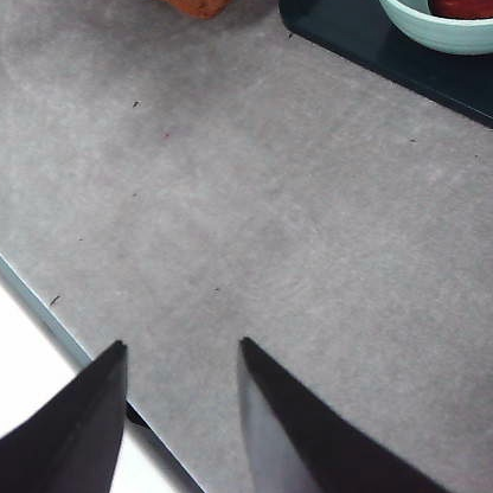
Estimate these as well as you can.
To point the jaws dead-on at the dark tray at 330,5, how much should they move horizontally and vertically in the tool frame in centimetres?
You'd go 10.3 cm right and 8.2 cm up.
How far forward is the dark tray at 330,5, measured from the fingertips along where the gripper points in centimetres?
About 29.5 cm.
